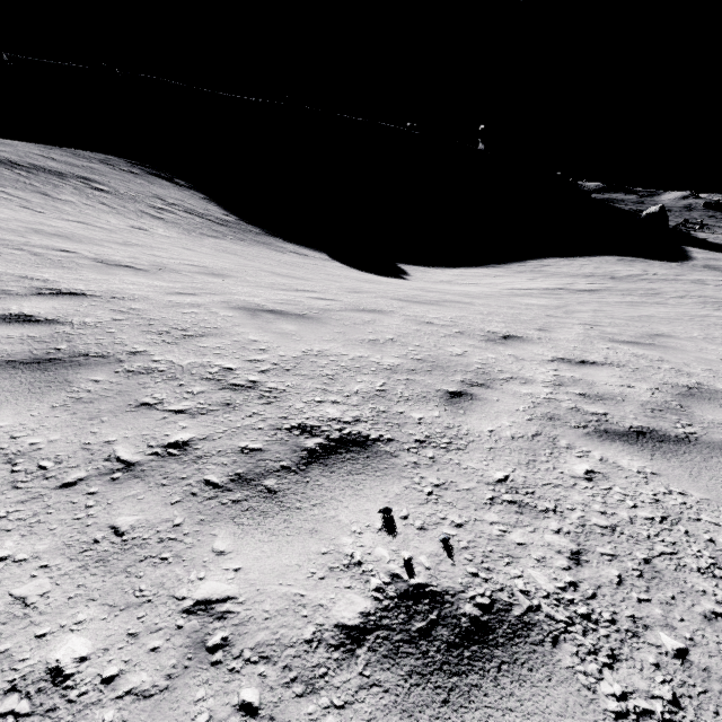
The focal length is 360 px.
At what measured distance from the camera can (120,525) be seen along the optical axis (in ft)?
4.59

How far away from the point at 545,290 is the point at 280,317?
18102 mm

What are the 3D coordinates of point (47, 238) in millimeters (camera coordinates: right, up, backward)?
(-7236, 2829, -8344)

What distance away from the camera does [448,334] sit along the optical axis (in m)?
5.00

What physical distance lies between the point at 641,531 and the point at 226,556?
6.13ft

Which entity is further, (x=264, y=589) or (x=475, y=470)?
(x=475, y=470)

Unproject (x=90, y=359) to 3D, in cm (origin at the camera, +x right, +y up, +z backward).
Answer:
(-202, 1, -270)

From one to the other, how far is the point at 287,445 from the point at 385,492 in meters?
0.62

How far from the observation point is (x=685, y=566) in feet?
5.08

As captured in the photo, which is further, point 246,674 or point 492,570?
point 492,570

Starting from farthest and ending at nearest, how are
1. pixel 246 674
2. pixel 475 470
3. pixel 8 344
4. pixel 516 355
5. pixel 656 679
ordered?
pixel 516 355
pixel 8 344
pixel 475 470
pixel 656 679
pixel 246 674

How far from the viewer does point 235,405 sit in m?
2.37

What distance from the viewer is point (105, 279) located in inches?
215

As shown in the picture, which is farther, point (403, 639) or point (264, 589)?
point (264, 589)

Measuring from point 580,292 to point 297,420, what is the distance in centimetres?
1999

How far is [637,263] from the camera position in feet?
111

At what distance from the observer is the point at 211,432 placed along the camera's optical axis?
6.73 feet

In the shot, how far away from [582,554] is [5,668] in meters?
1.97

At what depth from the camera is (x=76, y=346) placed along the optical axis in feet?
9.42

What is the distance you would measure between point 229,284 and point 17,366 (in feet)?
15.1

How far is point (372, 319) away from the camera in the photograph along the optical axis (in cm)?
517

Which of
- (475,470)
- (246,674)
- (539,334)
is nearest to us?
(246,674)

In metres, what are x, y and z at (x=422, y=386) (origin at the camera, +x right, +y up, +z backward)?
(0.53, -0.22, -3.13)
